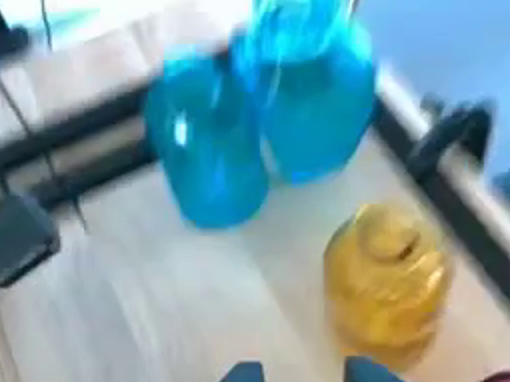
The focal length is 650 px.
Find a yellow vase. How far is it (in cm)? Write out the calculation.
Pixel: (391, 267)
Opposite edges: (324, 267), (443, 302)
Span in the image = sqrt((443 - 324)^2 + (302 - 267)^2) = 124 px
Physical span ≈ 5.8 cm
Distance = focal length * physical span / span in the image = 650 * 5.8 / 124 = 30.4 cm
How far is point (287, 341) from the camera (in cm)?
37.5
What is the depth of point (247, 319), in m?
0.387
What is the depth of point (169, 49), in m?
0.564
